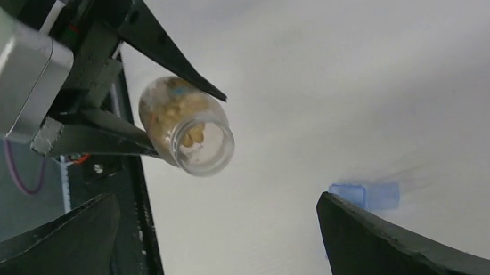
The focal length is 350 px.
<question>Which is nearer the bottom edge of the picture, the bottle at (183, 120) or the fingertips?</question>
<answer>the fingertips</answer>
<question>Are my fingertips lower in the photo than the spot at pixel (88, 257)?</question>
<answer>no</answer>
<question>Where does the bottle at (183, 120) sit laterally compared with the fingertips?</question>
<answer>left: 2.0 centimeters</answer>
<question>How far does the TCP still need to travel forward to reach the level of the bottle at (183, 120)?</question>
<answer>6.4 centimeters</answer>
